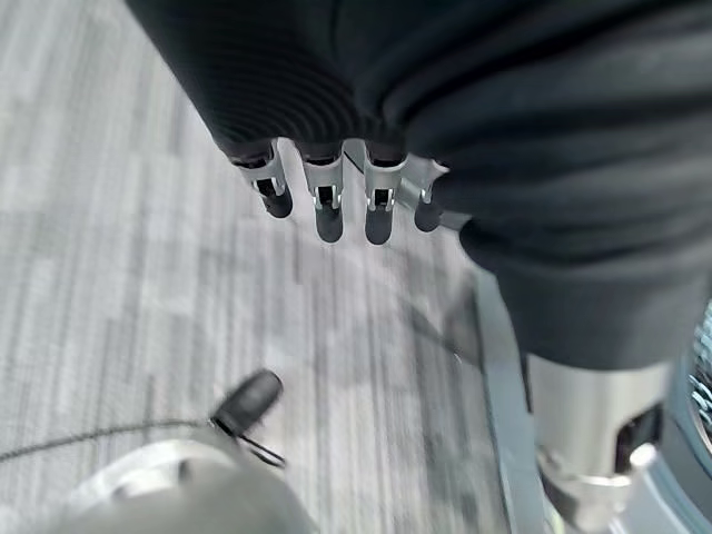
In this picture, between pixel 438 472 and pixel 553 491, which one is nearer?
pixel 553 491

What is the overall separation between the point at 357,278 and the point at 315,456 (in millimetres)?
297

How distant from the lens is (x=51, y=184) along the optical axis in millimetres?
553

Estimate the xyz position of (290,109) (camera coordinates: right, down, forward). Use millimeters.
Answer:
(-16, -40, 78)

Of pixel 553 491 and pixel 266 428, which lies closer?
pixel 553 491

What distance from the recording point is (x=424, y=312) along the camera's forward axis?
24.96 inches

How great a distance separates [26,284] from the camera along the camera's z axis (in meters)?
0.51

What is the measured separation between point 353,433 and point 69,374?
42.1 cm

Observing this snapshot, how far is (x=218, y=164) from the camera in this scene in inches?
24.43

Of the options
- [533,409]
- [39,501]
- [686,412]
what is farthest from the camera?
[39,501]

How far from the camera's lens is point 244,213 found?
60.7 cm

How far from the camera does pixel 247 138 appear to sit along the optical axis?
97 millimetres

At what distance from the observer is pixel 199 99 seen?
72 mm

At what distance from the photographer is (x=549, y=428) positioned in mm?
81

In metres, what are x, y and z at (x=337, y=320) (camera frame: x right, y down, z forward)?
(-0.044, 0.060, 0.596)

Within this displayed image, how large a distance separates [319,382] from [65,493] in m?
0.36

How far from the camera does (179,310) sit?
54.5cm

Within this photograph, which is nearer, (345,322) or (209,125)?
(209,125)

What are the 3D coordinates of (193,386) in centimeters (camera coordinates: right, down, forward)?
(-25.6, 15.1, 52.3)

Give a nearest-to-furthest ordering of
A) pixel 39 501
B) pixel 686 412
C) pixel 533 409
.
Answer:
pixel 533 409 < pixel 686 412 < pixel 39 501

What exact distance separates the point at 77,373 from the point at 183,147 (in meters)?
0.40

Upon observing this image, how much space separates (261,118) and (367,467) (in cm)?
57.2

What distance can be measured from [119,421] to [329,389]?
300 millimetres
